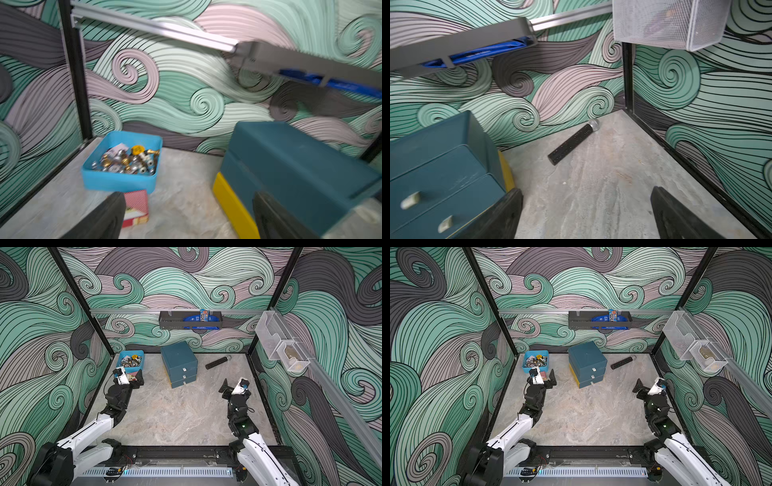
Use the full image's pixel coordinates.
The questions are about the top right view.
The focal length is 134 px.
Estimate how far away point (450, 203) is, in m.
0.239
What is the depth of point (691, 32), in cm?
21.6
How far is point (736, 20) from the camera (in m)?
0.230
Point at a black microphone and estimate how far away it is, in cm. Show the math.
Location: (572, 142)
Endpoints: (550, 161), (598, 120)
Size in pixels = sqrt((598 - 550)**2 + (161 - 120)**2) = 63 px
True size ~ 23.3 cm
Depth = focal length * true size / size in pixels = 134 * 23.3 / 63 = 49.6 cm
